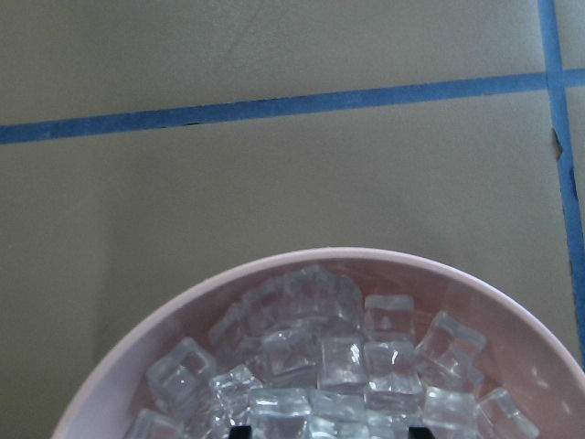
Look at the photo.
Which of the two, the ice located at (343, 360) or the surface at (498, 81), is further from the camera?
the surface at (498, 81)
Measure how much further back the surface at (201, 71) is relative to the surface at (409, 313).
4.6 cm
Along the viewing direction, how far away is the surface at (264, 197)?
23.7 cm
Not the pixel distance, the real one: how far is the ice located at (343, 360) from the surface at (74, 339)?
14.8 cm
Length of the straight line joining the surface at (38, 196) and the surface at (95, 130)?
4.7 cm
